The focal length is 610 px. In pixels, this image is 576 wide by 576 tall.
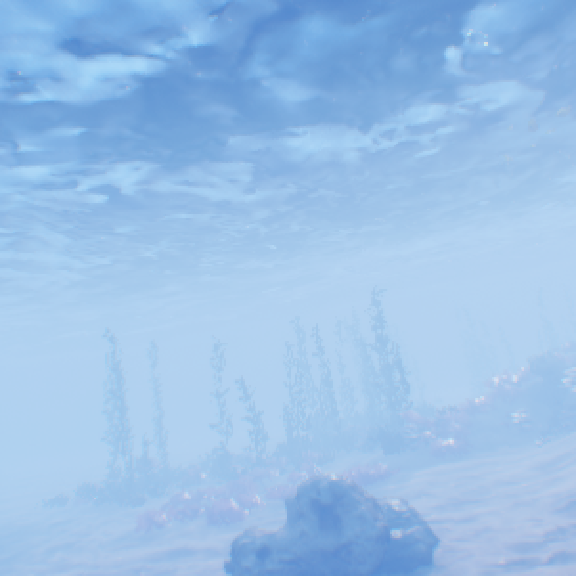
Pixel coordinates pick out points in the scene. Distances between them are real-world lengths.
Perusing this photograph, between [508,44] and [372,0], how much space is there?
5.28m

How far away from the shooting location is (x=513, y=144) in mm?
25723

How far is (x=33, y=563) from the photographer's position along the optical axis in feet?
72.5

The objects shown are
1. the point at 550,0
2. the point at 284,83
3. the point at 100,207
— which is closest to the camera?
the point at 550,0

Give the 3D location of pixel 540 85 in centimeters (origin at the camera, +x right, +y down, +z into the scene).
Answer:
(844, -679, 1965)

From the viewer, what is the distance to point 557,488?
1803cm

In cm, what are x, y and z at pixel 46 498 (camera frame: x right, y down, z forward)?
(-1403, 1217, 3746)

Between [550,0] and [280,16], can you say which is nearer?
[280,16]

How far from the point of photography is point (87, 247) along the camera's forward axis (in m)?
31.7

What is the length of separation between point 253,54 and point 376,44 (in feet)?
10.5

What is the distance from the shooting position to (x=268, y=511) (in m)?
23.4

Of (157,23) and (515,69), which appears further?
(515,69)

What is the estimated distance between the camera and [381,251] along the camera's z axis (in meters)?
48.4

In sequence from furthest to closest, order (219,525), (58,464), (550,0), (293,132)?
(58,464), (219,525), (293,132), (550,0)

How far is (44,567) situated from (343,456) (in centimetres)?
1615

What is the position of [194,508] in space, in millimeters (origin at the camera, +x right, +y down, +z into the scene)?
(-3653, 8619, 25174)

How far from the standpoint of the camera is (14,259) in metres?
31.6

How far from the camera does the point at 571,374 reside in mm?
28423

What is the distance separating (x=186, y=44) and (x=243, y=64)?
1.80 m

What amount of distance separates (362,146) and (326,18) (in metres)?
9.44

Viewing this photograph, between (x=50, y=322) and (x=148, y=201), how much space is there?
3602 cm

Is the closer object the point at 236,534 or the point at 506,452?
the point at 236,534

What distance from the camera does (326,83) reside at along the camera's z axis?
1709cm
